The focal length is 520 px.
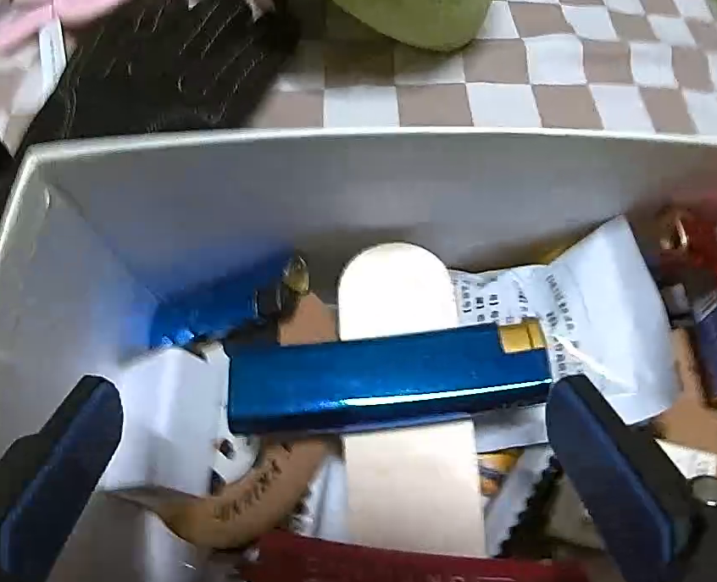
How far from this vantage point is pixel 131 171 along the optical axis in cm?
11.2

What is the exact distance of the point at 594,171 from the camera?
0.128 meters

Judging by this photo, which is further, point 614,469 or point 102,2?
point 102,2

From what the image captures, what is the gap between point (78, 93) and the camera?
192 millimetres

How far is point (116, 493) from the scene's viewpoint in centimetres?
12.6

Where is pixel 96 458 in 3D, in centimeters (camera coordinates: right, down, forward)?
(-5.3, 3.6, 9.3)

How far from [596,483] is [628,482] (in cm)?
1.2

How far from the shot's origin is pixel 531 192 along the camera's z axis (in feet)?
0.437

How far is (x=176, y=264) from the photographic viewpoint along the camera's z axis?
0.149m

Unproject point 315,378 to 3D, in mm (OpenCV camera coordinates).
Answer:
(-10, 21, 121)

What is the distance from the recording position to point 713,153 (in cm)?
12.4

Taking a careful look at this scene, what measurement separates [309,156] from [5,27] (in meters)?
0.242

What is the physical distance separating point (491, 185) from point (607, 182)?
0.118 ft

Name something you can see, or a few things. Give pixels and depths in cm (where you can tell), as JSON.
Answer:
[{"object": "white box", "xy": [446, 183], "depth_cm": 12.7}, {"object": "shiny blue lighter", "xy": [388, 375]}, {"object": "pale wooden board", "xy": [409, 467], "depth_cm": 11.6}]

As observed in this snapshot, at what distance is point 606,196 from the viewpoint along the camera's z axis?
0.451ft

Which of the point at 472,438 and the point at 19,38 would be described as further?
the point at 19,38

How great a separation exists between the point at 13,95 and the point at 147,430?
0.190 m
